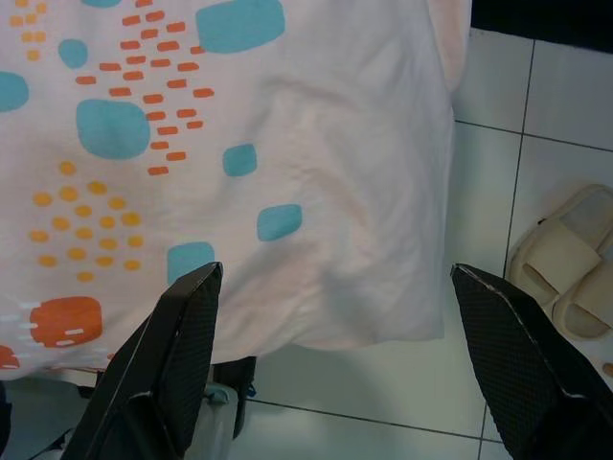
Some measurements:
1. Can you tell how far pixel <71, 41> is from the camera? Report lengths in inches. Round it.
I'd estimate 7 in.
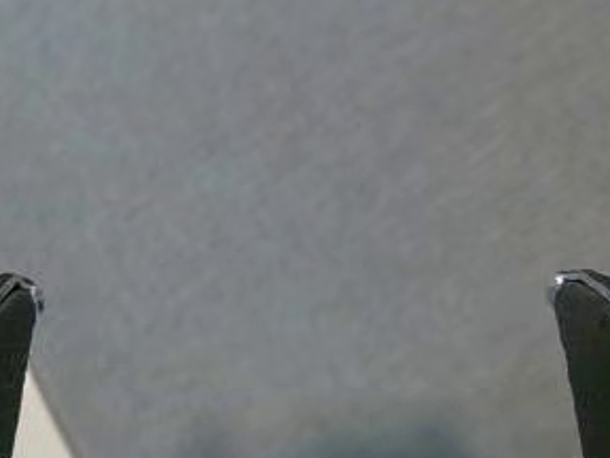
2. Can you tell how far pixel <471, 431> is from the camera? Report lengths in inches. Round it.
I'd estimate 12 in.
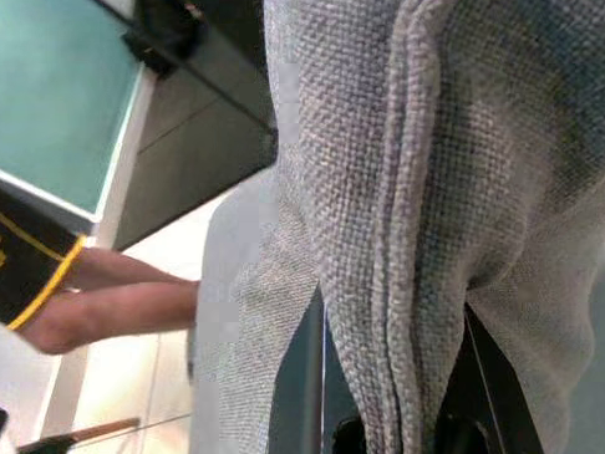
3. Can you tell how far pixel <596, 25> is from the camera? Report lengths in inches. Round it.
I'd estimate 2 in.
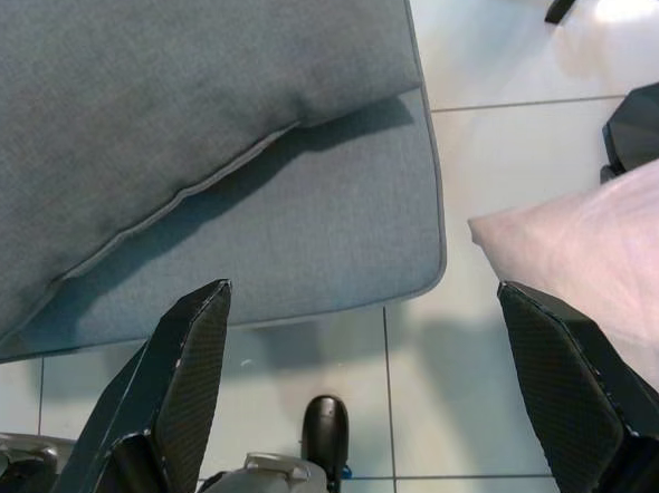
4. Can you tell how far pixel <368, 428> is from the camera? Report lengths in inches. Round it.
I'd estimate 27 in.
